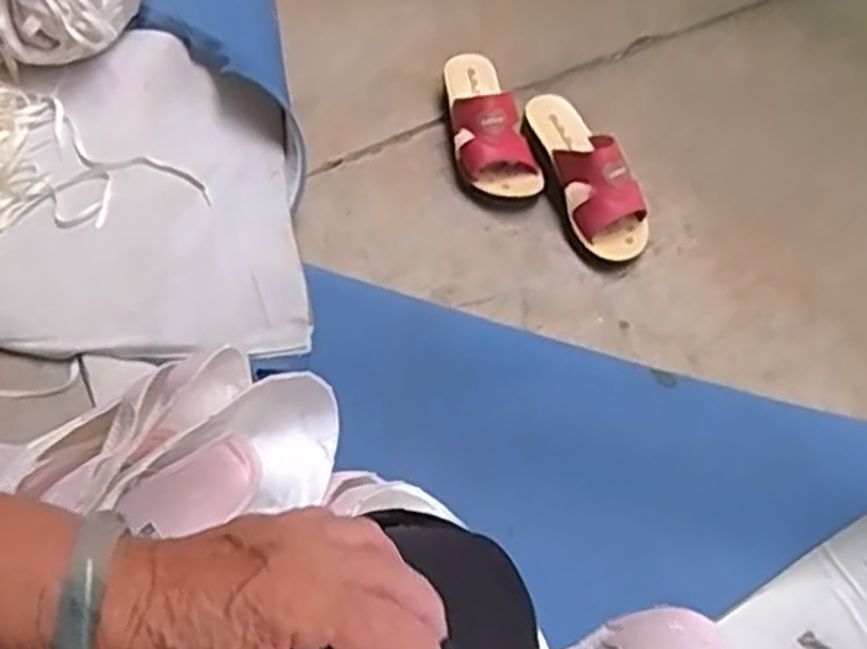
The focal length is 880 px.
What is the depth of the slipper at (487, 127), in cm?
105.1
